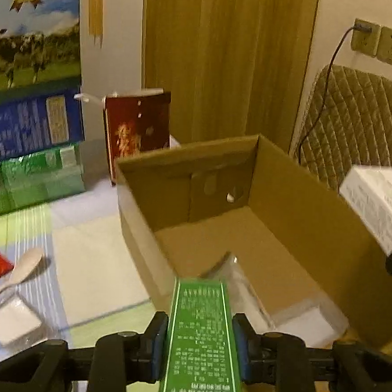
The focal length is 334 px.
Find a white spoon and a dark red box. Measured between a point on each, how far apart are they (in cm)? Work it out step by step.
White spoon: at (26, 268), depth ≈ 40.1 cm
Dark red box: at (137, 127), depth ≈ 49.3 cm
Difference across the image ≈ 25.2 cm
Depth difference = 49.3 − 40.1 = 9.2 cm
Straight-line distance = √(difference across the image² + depth difference²) = √(25.2² + 9.2²) = 26.8 cm
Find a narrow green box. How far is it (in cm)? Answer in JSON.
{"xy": [202, 348], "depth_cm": 12.0}
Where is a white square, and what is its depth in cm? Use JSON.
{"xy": [12, 323], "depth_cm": 31.6}
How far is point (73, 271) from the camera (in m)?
0.422
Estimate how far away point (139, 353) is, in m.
0.103
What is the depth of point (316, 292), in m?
0.422
